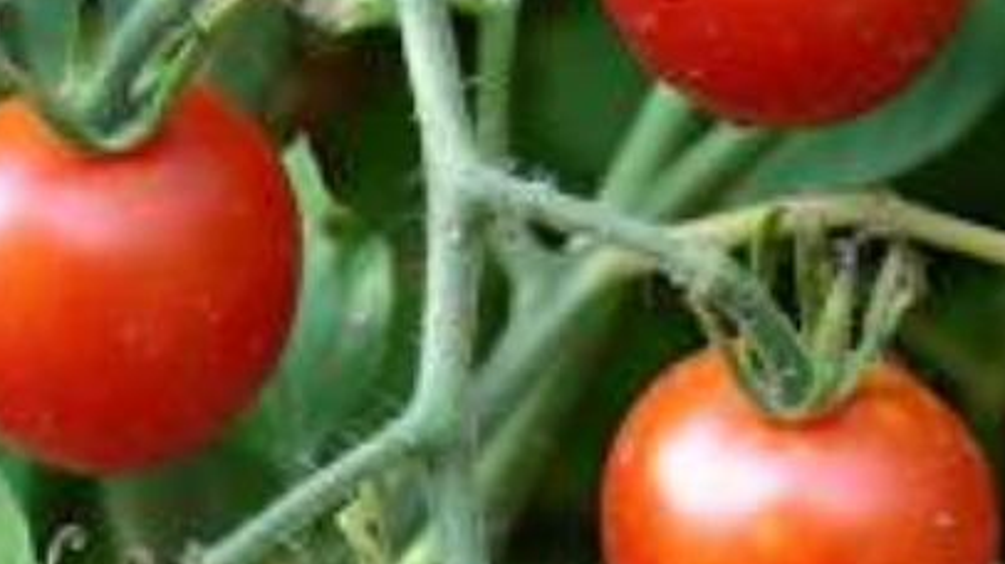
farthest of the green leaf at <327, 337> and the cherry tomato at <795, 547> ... the green leaf
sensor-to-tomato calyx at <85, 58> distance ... 52.6 cm
